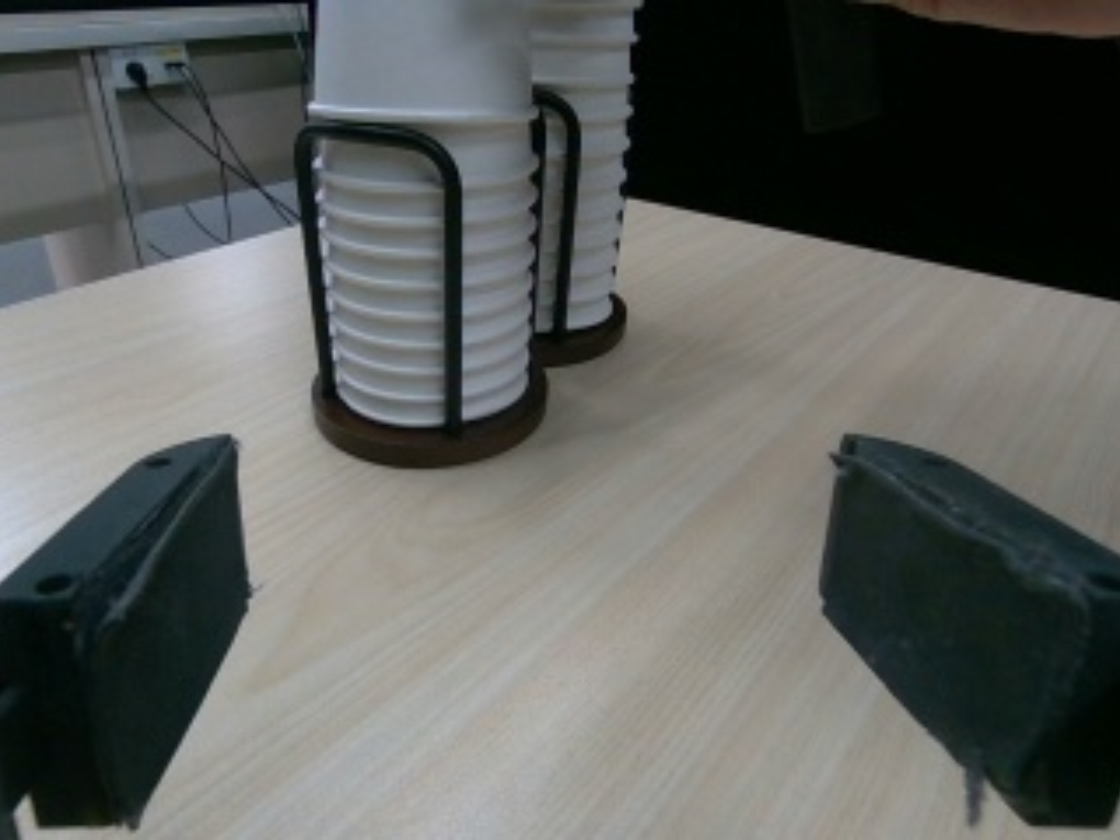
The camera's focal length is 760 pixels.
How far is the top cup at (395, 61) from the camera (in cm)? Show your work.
Real size ≈ 7.3 cm
Edges: (316, 61), (530, 61)
Apparent size = 530 - 316 = 214 px
Distance from the camera = focal length × real size / apparent size = 760 × 7.3 / 214 = 25.9 cm
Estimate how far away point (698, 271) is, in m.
0.493
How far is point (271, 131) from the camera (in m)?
1.515
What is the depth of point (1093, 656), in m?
0.062
